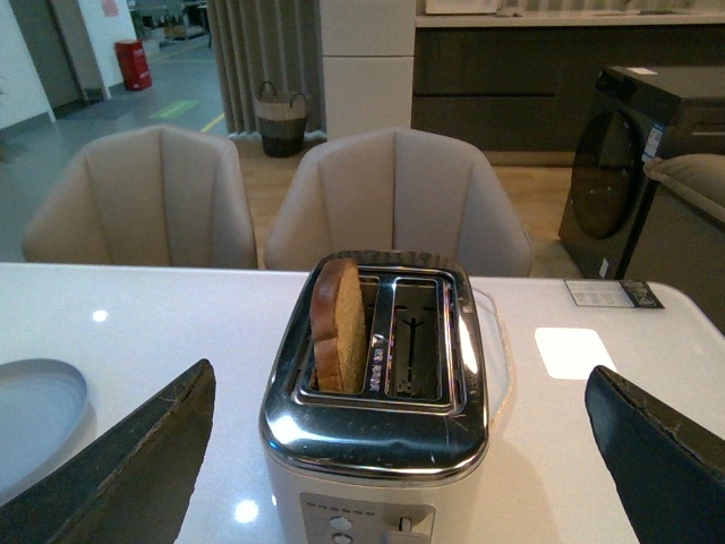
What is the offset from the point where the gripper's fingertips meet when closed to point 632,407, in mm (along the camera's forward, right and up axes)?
(-16, 43, -2)

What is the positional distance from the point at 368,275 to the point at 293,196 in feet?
1.546

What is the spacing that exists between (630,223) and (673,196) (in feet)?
0.812

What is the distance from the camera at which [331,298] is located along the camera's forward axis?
0.324 m

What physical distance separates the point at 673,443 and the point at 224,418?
1.674ft

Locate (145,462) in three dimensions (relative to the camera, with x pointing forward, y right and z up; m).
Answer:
(0.072, -0.035, -0.030)

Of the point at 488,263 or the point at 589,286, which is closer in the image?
the point at 589,286

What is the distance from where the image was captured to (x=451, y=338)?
1.159 feet

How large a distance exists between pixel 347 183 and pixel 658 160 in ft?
4.116

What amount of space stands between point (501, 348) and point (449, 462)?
37.5 cm

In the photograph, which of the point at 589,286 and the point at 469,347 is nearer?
the point at 469,347

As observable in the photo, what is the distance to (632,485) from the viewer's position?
3.36 inches

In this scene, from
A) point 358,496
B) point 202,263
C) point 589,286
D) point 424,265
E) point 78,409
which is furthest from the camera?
point 202,263

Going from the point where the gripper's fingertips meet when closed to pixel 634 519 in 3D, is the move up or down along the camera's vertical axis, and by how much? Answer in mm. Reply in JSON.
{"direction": "down", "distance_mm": 24}

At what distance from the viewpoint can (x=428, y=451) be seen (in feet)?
0.880

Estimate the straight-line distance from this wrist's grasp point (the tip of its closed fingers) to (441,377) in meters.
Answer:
0.230

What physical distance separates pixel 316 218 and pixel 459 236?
11.23 inches

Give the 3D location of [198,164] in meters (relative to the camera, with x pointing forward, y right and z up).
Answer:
(0.924, -0.337, 0.231)

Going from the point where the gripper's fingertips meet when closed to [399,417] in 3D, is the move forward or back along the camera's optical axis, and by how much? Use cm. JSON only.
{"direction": "forward", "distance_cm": 18.6}

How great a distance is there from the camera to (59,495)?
0.062m

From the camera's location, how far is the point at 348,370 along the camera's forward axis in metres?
0.346

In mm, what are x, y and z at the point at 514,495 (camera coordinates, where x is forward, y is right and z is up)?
(440, 150, -215)

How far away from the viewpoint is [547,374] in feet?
1.894

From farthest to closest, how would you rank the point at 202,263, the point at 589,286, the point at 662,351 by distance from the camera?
the point at 202,263, the point at 589,286, the point at 662,351

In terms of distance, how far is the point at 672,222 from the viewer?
1479mm

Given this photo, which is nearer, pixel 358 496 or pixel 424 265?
pixel 358 496

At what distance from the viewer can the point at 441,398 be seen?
30.1 cm
